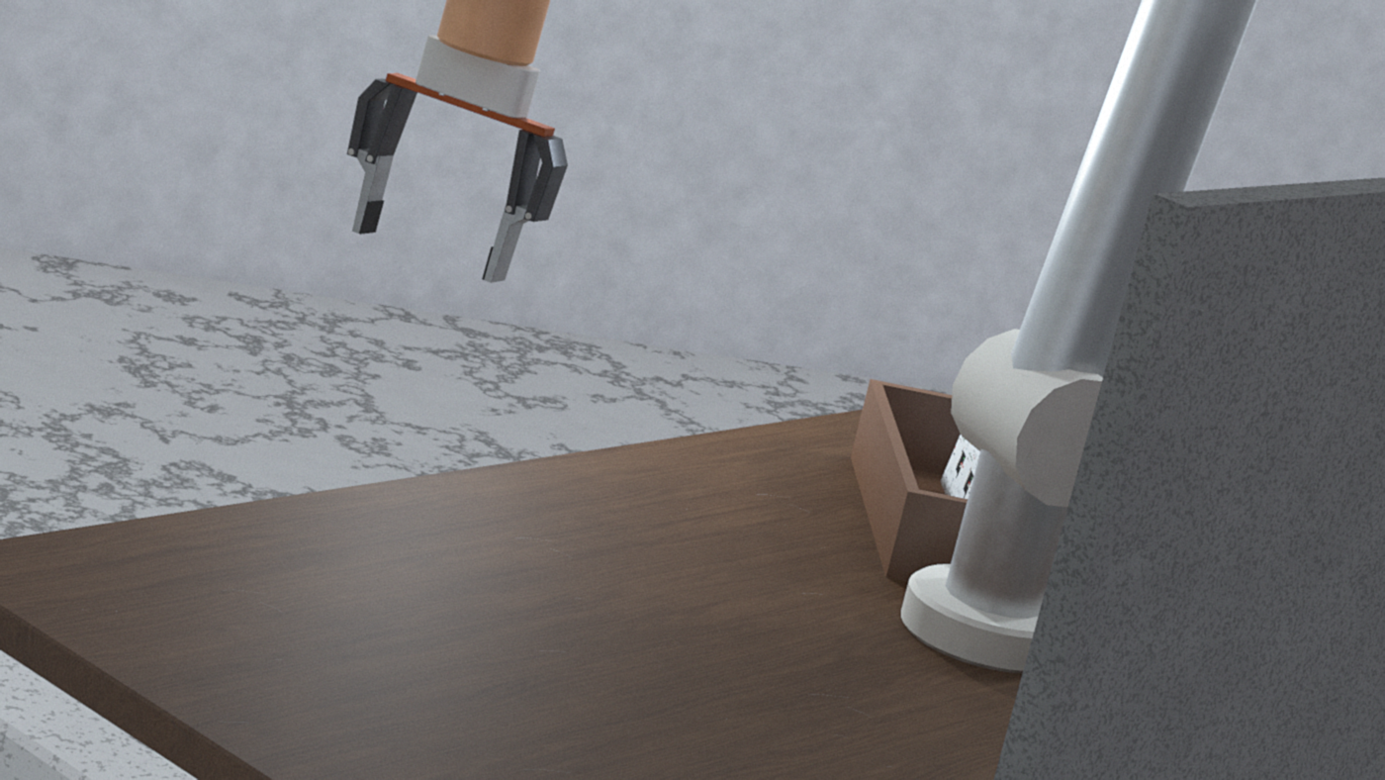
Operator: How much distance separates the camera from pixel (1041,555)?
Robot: 2.33 meters
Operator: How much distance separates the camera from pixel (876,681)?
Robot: 2.25 meters
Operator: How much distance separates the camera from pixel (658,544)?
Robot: 2.43 meters
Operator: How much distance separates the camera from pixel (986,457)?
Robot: 2.33 meters
